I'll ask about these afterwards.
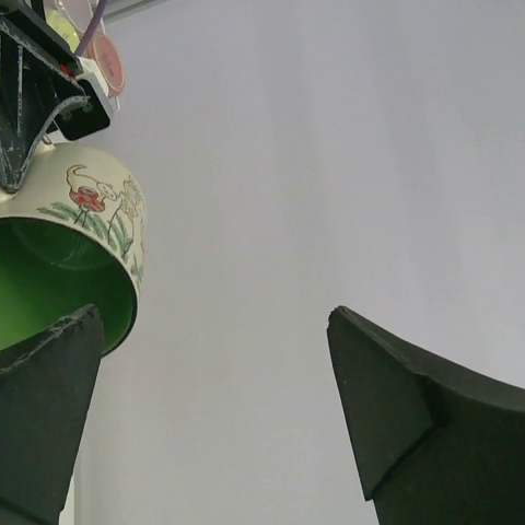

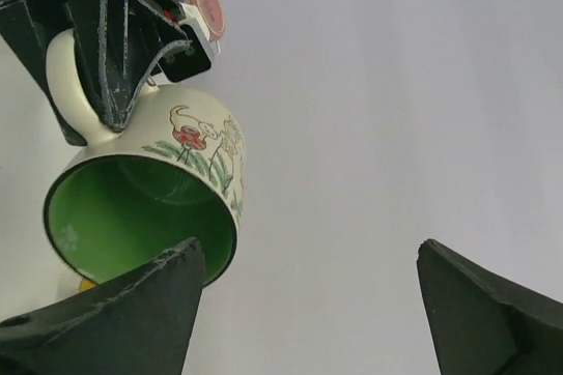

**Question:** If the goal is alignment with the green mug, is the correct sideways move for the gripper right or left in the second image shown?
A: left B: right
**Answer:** A

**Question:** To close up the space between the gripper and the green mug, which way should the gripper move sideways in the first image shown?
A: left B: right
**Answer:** A

